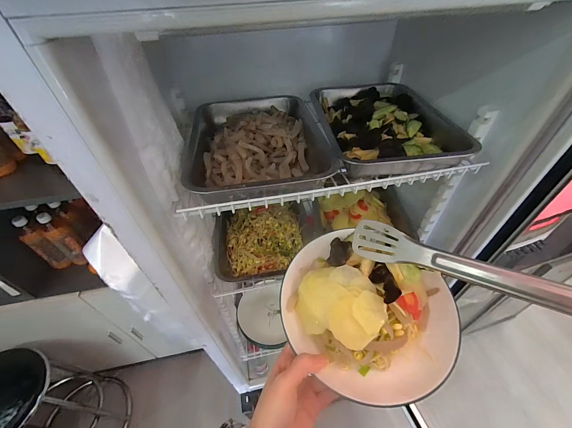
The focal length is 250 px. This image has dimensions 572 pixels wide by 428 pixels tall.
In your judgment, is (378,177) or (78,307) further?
(78,307)

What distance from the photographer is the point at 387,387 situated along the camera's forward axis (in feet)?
0.89

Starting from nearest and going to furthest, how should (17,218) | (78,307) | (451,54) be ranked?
(451,54) < (17,218) < (78,307)

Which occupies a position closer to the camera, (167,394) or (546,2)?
(546,2)

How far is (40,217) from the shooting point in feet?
2.46

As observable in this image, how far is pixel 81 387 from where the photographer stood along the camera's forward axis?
117.5 cm

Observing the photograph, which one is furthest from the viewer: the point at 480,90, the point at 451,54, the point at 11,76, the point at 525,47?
the point at 451,54

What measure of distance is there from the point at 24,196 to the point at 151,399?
1.04 meters

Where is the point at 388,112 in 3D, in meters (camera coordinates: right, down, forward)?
(0.191, -0.190, 0.475)

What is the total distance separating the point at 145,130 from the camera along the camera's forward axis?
30.7cm

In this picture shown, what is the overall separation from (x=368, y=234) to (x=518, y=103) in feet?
0.97

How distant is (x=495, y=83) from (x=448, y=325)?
374mm

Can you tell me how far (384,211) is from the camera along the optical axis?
0.64 meters

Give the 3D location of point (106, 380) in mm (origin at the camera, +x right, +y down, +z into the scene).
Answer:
(-898, 830, 1269)

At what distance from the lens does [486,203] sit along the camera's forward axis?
43.7 centimetres

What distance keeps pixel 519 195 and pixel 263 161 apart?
0.40 meters

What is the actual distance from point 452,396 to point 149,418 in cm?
142.7

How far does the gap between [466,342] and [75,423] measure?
6.196 feet

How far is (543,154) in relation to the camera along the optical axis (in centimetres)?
34.3

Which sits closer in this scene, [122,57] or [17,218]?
[122,57]

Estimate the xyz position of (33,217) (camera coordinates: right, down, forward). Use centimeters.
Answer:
(-75.4, 1.2, 76.0)

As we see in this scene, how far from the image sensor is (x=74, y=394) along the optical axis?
1202mm

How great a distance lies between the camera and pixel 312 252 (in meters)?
0.36
